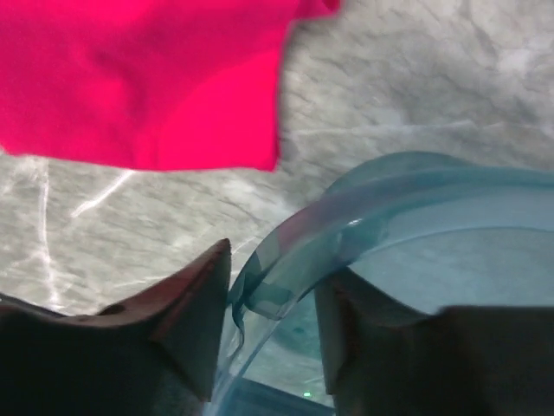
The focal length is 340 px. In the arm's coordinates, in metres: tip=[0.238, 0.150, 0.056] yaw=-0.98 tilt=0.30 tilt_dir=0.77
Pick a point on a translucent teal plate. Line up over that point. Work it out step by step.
Translucent teal plate: pixel (450, 225)
Going straight down, the gripper lands at: (271, 248)
Error right in the image ≈ 0.057 m
Error up in the image ≈ 0.038 m
Image right, in the arm's axes = (cos(yaw), sin(yaw)) = (cos(-0.98), sin(-0.98)) = (0.557, -0.830)
Image up, in the arm's axes = (-sin(yaw), cos(yaw)) = (0.830, 0.557)
Move = error right × image right + error up × image up = 0.057 × (0.557, -0.830) + 0.038 × (0.830, 0.557) = (0.063, -0.026) m
New position = tip + move = (0.238, 0.150) + (0.063, -0.026) = (0.301, 0.124) m
Length of the move = √(0.063² + (-0.026)²) = 0.068 m
Lined up before moving (within 0.02 m)? 0.068 ≥ 0.02, so no
